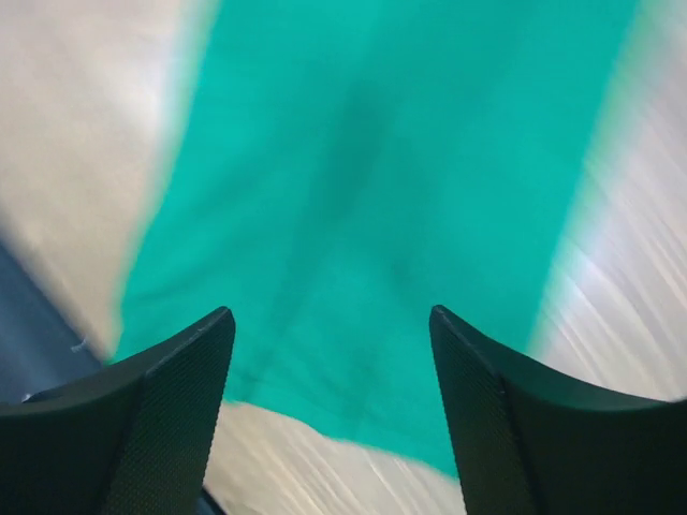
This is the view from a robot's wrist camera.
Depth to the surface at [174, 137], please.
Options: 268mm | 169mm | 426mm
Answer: 268mm
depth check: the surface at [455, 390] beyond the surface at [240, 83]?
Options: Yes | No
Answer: No
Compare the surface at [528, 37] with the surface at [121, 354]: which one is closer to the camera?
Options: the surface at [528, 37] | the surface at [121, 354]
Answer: the surface at [528, 37]
